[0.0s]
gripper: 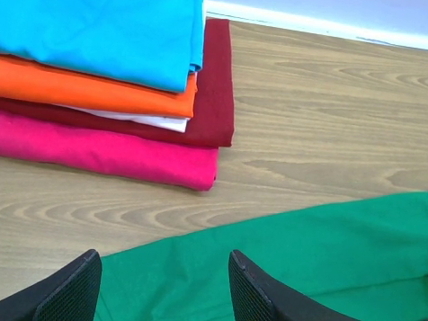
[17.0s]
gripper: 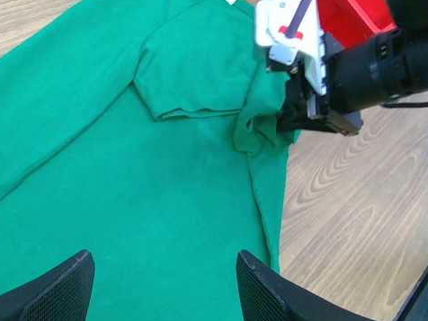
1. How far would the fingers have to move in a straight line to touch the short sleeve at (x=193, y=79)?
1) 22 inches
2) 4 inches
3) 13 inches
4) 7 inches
3
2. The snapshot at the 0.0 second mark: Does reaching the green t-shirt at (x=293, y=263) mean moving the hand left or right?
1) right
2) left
1
